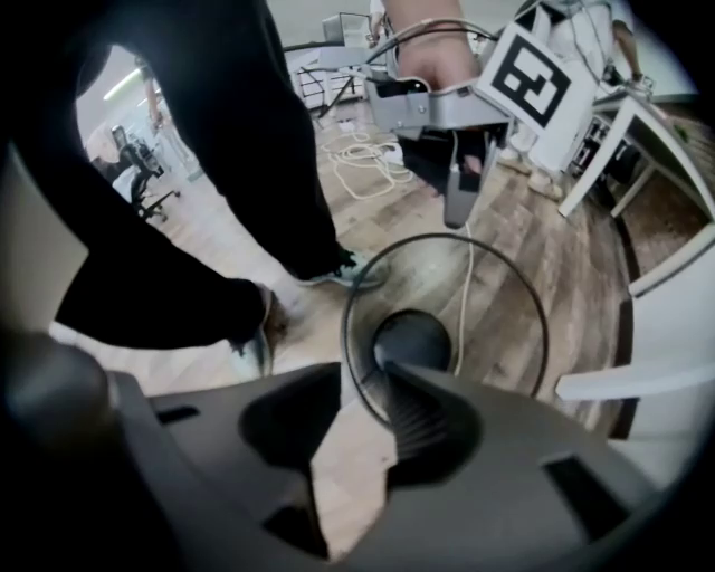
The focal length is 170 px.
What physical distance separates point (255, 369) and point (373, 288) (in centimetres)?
37.3

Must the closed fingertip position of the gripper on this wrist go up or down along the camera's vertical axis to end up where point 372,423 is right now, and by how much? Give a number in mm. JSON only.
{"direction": "down", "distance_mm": 272}

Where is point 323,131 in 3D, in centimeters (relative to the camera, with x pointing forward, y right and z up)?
(115.4, -32.9, 131.2)

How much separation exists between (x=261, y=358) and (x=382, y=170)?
89.6 cm

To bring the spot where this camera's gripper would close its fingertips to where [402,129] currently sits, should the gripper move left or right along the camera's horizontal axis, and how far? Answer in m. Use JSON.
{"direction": "right", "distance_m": 0.044}

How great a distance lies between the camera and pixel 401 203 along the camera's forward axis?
61.0cm

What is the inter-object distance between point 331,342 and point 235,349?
0.819 feet

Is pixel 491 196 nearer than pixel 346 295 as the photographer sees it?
No

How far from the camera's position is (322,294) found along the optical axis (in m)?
0.47

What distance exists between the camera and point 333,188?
69.6 cm

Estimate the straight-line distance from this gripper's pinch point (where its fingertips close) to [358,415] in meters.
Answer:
0.34

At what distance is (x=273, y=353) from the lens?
0.41 metres

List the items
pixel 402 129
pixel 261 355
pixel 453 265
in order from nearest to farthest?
1. pixel 402 129
2. pixel 261 355
3. pixel 453 265

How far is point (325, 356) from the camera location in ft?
1.29

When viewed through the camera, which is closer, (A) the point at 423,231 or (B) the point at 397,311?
(B) the point at 397,311

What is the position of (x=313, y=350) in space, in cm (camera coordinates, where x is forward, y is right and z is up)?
(40.4, -12.3, -17.5)

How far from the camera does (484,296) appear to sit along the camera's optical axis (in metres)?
0.42

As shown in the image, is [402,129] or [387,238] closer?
[402,129]

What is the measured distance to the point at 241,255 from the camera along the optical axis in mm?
576

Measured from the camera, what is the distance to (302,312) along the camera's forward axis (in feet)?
1.48

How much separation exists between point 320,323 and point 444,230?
1.643 ft

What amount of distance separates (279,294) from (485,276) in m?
0.63

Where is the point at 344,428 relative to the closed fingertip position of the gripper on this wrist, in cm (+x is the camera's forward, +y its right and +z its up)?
(21.1, -3.2, -28.8)

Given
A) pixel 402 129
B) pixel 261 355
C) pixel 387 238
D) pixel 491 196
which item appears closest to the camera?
pixel 402 129

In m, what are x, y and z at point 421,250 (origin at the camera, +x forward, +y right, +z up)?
(0.504, 0.189, 0.098)

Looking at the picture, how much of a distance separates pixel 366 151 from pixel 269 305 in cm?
96.9

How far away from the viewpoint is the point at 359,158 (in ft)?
2.65
